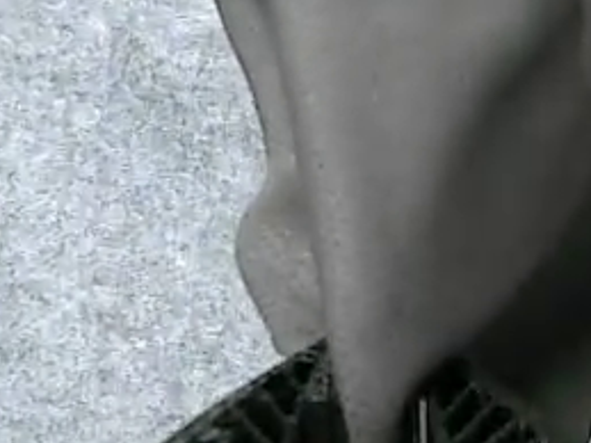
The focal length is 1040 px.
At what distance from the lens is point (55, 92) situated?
0.955 ft

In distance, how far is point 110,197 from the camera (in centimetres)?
29.1

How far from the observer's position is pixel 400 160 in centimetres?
12.6

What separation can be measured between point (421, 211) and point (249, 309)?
0.532 feet

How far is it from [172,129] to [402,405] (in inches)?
6.79

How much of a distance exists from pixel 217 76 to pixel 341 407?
0.550ft

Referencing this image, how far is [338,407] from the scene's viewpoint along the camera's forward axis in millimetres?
124

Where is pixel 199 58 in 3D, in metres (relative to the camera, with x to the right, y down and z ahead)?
(-0.025, -0.043, 0.279)

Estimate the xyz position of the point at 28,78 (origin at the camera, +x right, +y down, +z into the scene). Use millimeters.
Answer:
(-72, -39, 292)

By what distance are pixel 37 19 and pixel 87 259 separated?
0.066 meters

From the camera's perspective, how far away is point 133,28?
11.12 inches

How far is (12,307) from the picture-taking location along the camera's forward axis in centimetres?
30.4

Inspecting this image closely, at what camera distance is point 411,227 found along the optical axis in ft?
0.418

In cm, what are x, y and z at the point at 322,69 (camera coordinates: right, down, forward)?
(0.3, -1.8, 12.6)

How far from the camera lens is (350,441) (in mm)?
124

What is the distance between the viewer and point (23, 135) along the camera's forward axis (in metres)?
0.295
